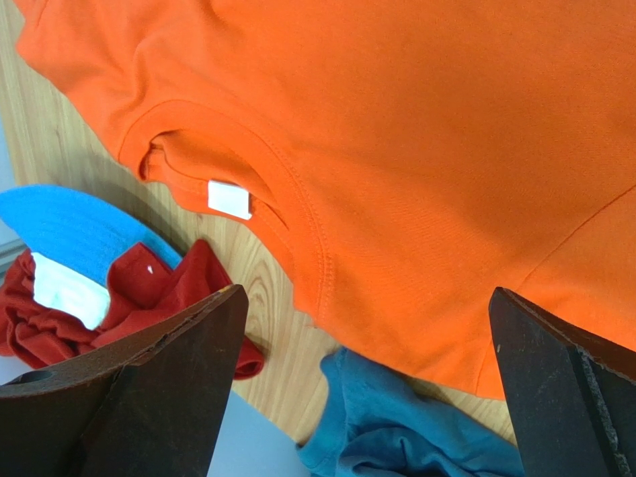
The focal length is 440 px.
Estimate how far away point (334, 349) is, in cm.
31.4
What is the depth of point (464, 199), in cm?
21.3
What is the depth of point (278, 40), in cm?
22.8
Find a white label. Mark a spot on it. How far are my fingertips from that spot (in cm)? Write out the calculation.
Where the fingertips would meet: pixel (368, 302), depth ≈ 14.9 cm
White label: pixel (229, 199), depth ≈ 27.9 cm
Ahead = object depth - fingertip depth = 27.9 - 14.9 = 13.0 cm
Right of the fingertips ≈ -8.9 cm
Down from the fingertips ≈ -4.9 cm
Total distance = sqrt(ahead^2 + right^2 + down^2) = sqrt(13.0^2 + (-8.9)^2 + (-4.9)^2) = 16.5 cm
